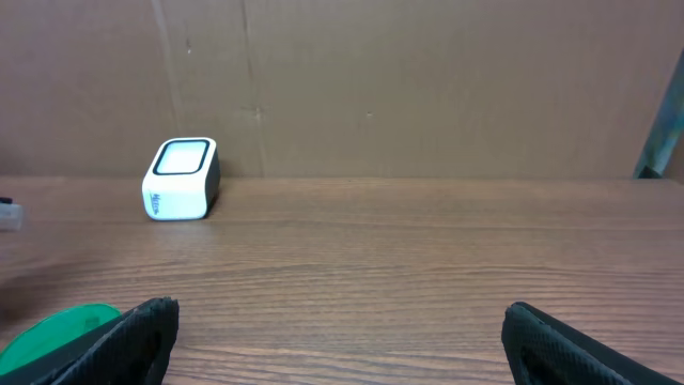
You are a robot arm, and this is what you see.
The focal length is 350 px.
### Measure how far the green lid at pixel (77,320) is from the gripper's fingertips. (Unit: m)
0.224 meters

